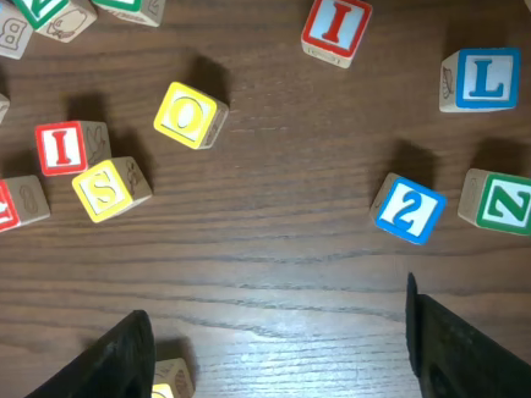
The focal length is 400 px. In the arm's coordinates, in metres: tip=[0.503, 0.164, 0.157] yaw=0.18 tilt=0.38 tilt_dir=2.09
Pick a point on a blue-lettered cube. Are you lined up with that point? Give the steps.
Blue-lettered cube: at (409, 205)
Spot straight below the gripper: (303, 228)
Offset right in the picture: about 0.057 m
Offset up in the picture: about 0.019 m
Picture right, in the arm's axes = (cos(yaw), sin(yaw)) = (cos(0.18), sin(0.18)) = (0.984, 0.179)
Picture up, in the arm's axes = (-sin(yaw), cos(yaw)) = (-0.179, 0.984)
Move = offset right * picture right + offset up * picture up = 0.057 * (0.984, 0.179) + 0.019 * (-0.179, 0.984) = (0.053, 0.029) m
Target = tip + move = (0.503, 0.164) + (0.053, 0.029) = (0.556, 0.193) m
Distance to move = sqrt(0.053^2 + 0.029^2) = 0.060 m
Lined up (within 0.02 m)? 0.060 >= 0.02, so no
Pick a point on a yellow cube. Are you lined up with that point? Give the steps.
Yellow cube: at (191, 119)
Spot straight below the gripper: (303, 228)
Offset right in the picture: about -0.062 m
Offset up in the picture: about 0.066 m
Picture right, in the arm's axes = (cos(yaw), sin(yaw)) = (cos(0.18), sin(0.18)) = (0.984, 0.179)
Picture up, in the arm's axes = (-sin(yaw), cos(yaw)) = (-0.179, 0.984)
Move = offset right * picture right + offset up * picture up = -0.062 * (0.984, 0.179) + 0.066 * (-0.179, 0.984) = (-0.073, 0.054) m
Target = tip + move = (0.503, 0.164) + (-0.073, 0.054) = (0.430, 0.218) m
Distance to move = sqrt((-0.073)^2 + 0.054^2) = 0.091 m
Lined up (within 0.02 m)? 0.091 >= 0.02, so no
